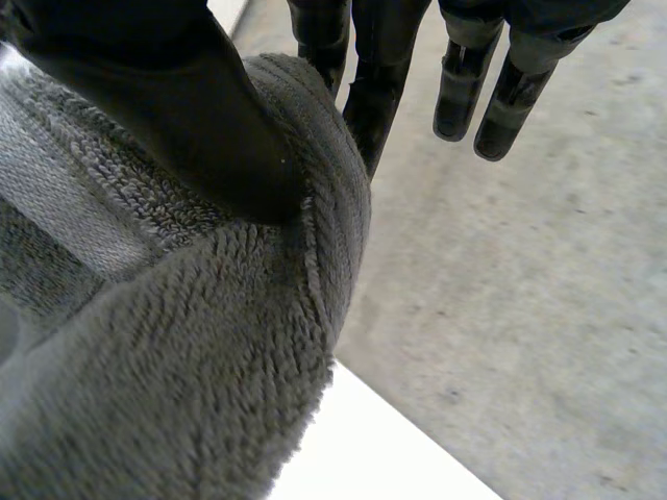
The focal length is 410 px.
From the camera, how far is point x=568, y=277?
55.1 cm.
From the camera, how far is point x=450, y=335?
61.8 cm.
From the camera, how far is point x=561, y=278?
55.5 cm.
